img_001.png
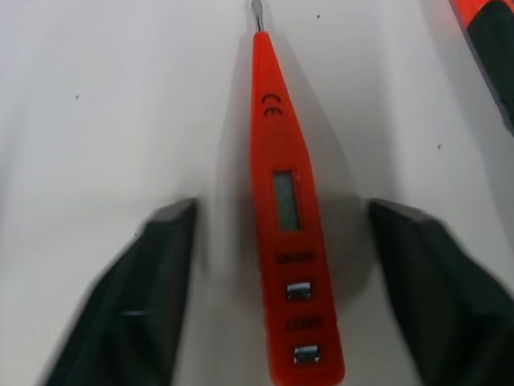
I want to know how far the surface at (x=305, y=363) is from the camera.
I'd say 82 mm.
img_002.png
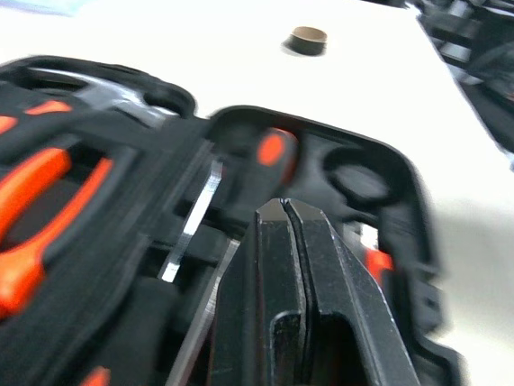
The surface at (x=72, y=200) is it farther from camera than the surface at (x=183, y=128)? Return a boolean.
False
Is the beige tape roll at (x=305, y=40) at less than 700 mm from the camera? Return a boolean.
True
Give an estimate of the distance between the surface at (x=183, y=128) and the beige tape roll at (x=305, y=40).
Roughly 243 mm in a straight line.
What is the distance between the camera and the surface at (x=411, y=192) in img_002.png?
207 mm from the camera.
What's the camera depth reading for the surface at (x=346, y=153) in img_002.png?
Roughly 233 mm from the viewpoint.
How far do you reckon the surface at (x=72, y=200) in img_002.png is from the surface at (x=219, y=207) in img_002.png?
Just about 68 mm.
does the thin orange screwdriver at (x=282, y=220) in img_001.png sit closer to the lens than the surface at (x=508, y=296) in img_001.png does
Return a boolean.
False
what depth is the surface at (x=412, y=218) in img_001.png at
It's 81 mm away.
